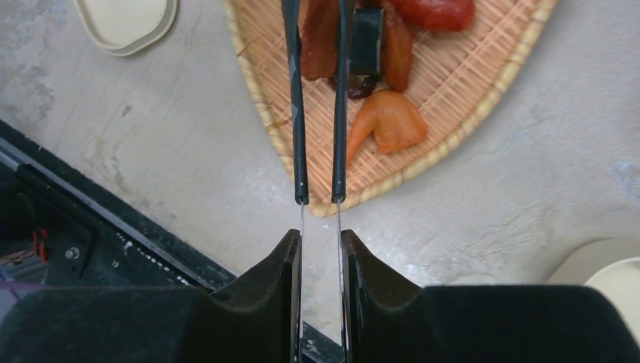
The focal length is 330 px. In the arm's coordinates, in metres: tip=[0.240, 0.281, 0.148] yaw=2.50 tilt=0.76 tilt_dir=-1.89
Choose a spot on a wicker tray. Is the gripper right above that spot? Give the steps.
Wicker tray: at (467, 62)
Where the gripper would land: (368, 201)
Error right in the picture ≈ 0.071 m
Error up in the picture ≈ 0.104 m
Picture right, in the arm's axes = (cos(yaw), sin(yaw)) = (cos(2.50), sin(2.50)) = (-0.801, 0.598)
Picture up, in the arm's axes = (-sin(yaw), cos(yaw)) = (-0.598, -0.801)
Move = error right × picture right + error up × picture up = 0.071 × (-0.801, 0.598) + 0.104 × (-0.598, -0.801) = (-0.119, -0.041) m
New position = tip + move = (0.240, 0.281) + (-0.119, -0.041) = (0.121, 0.240) m
Distance to move = √((-0.119)² + (-0.041)²) = 0.126 m
Lined up (within 0.02 m)? 0.126 ≥ 0.02, so no
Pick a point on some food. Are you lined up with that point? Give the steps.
Food: at (387, 117)
Where the gripper would land: (368, 201)
Error right in the picture ≈ 0.018 m
Error up in the picture ≈ 0.066 m
Picture right, in the arm's axes = (cos(yaw), sin(yaw)) = (cos(2.50), sin(2.50)) = (-0.801, 0.598)
Picture up, in the arm's axes = (-sin(yaw), cos(yaw)) = (-0.598, -0.801)
Move = error right × picture right + error up × picture up = 0.018 × (-0.801, 0.598) + 0.066 × (-0.598, -0.801) = (-0.054, -0.042) m
New position = tip + move = (0.240, 0.281) + (-0.054, -0.042) = (0.186, 0.239) m
Distance to move = √((-0.054)² + (-0.042)²) = 0.068 m
Lined up (within 0.02 m)? 0.068 ≥ 0.02, so no
